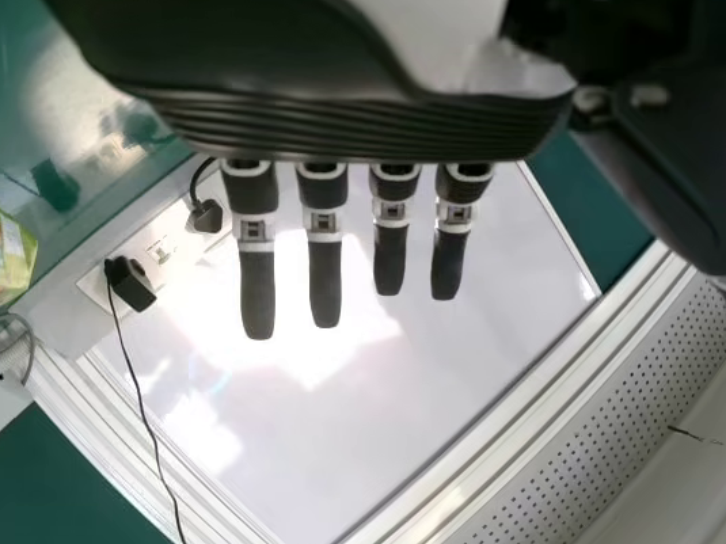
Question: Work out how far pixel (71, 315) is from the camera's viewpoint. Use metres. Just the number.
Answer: 0.557

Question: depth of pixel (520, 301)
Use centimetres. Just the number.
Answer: 81.4

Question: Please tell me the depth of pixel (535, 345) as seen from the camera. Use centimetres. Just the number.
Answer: 82.9

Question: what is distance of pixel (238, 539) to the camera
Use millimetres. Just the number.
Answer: 701

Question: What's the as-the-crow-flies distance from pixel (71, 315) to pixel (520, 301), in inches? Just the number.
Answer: 25.1

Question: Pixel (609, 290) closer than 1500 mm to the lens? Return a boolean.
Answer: true

